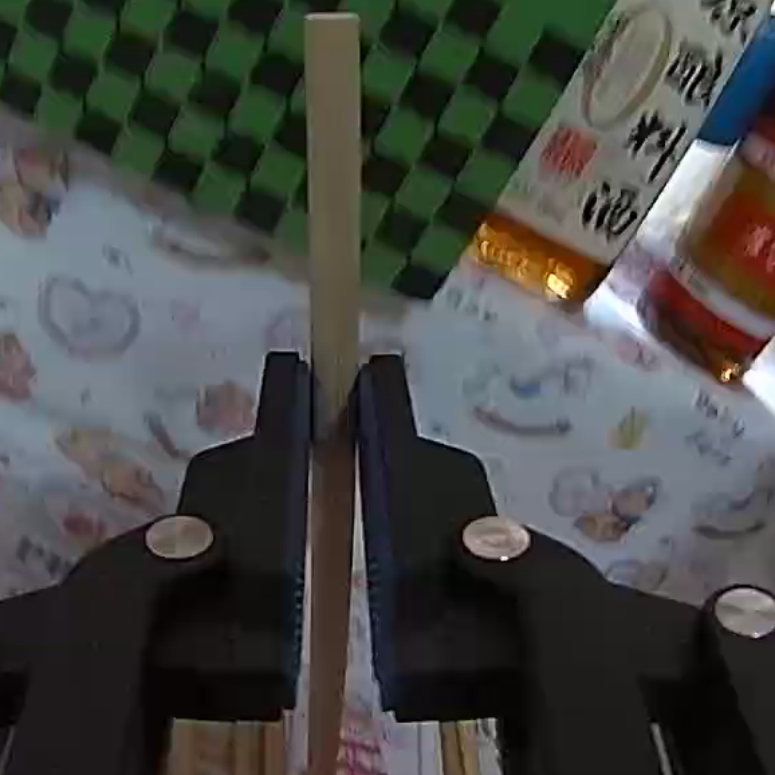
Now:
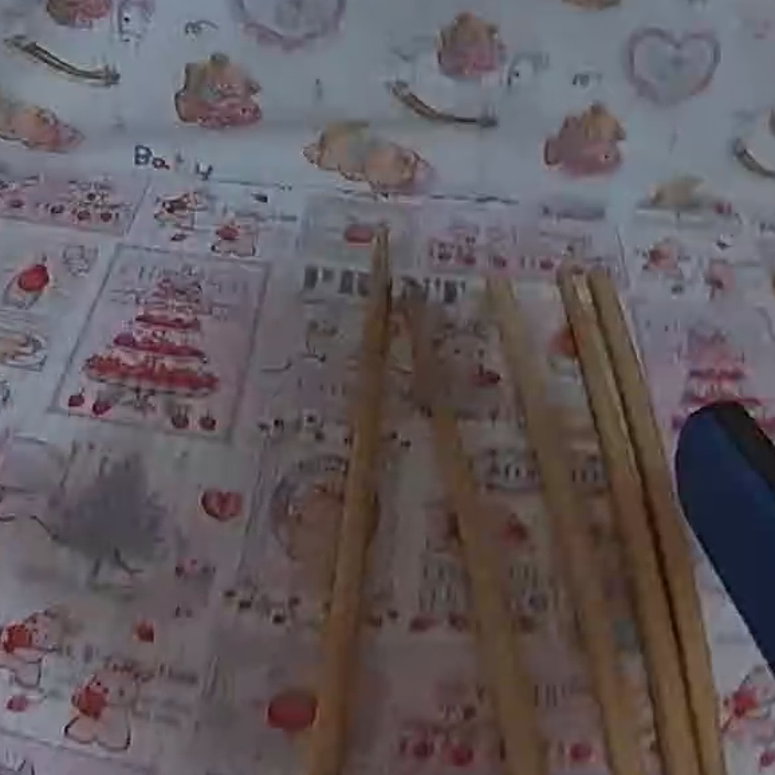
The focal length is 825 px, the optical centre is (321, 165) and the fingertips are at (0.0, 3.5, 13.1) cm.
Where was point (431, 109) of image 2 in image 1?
[175, 446]
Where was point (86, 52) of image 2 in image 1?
out of view
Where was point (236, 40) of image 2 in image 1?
[31, 328]
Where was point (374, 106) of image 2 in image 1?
[128, 427]
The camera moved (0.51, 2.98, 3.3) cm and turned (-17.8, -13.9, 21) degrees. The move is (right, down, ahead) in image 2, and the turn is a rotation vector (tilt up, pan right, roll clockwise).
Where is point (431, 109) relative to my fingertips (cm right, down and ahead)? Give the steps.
In image 1: (175, 446)
Lens distortion: too large to triangulate
Depth ≈ 27.9 cm
Right of the camera = (x − centre x) × depth ÷ focal length = (431 − 321) × 27.9 ÷ 825 = 3.7 cm
Down from the camera = (y − centre y) × depth ÷ focal length = (109 − 165) × 27.9 ÷ 825 = -1.9 cm
From the fingertips = (right, down, depth) − fingertips = (3.7, -1.9, 27.9) − (0.0, 3.5, 13.1) = (3.7, -5.4, 14.8) cm
If I closed now, would that point be between the fingertips? no
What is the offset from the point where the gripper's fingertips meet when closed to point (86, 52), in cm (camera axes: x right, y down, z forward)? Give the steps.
In image 1: out of view, so can't triangulate
Depth ≈ 27.0 cm
Right of the camera ≈ -8.0 cm
Down from the camera ≈ -3.8 cm
From the fingertips = (right, down, depth) − fingertips = (-8.0, -3.8, 27.0) − (0.0, 3.5, 13.1) = (-8.0, -7.3, 13.9) cm
If I closed now, would that point be between the fingertips? no
